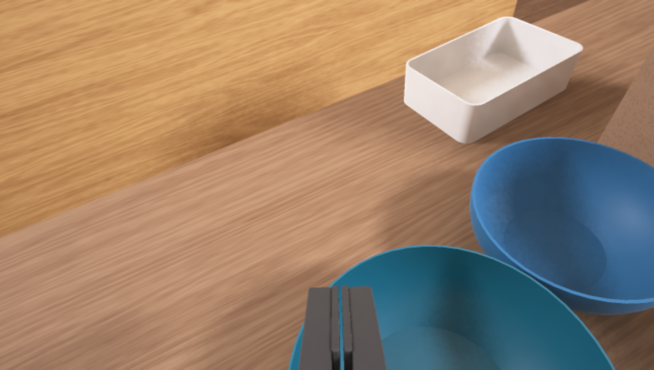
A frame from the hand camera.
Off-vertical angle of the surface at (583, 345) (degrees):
5
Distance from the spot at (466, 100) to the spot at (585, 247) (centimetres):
17.3
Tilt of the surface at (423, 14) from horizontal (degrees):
90
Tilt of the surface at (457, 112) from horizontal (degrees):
90
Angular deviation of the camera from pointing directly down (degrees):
42
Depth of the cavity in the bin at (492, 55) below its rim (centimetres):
3.9
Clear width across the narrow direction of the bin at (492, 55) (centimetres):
8.6
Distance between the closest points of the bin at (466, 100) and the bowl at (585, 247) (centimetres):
5.3
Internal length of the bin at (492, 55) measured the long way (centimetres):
13.5
